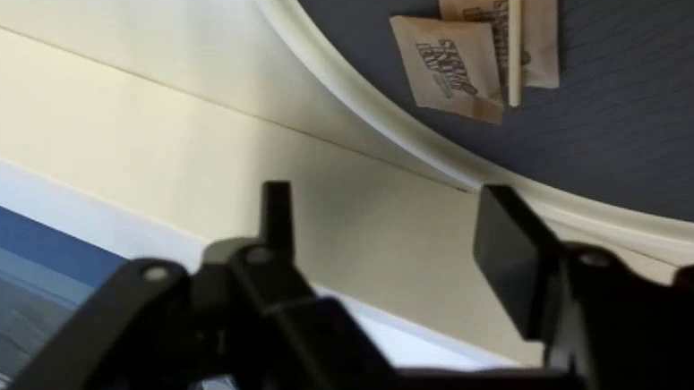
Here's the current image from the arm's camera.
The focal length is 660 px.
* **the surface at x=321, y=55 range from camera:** 35 cm.
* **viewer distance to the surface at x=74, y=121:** 45 cm.
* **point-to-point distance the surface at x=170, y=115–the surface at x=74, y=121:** 7 cm.
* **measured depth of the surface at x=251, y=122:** 46 cm.
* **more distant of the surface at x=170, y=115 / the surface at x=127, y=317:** The surface at x=170, y=115.
